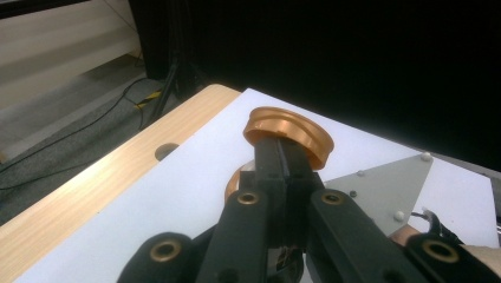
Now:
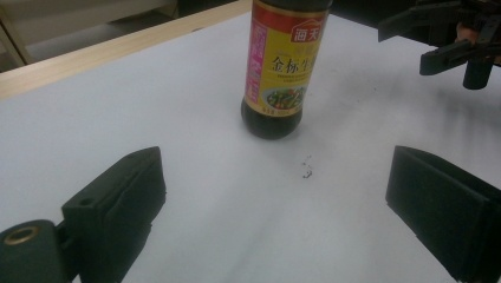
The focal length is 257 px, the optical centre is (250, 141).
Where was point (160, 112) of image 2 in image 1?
out of view
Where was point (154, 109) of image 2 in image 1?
out of view
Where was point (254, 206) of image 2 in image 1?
out of view
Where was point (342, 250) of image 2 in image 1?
out of view
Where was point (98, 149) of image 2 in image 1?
out of view
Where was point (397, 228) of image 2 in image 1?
out of view
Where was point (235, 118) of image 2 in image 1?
out of view
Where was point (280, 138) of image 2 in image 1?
out of view
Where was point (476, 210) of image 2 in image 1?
on the gripper
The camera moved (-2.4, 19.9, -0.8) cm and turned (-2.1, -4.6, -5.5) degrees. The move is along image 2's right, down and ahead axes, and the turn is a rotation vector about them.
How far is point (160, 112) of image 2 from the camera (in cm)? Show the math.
Match in image 1: out of view, so can't triangulate
Depth by eye ≈ 28.7 cm
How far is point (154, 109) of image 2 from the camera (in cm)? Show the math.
Match in image 1: out of view, so can't triangulate
Depth by eye ≈ 29.0 cm
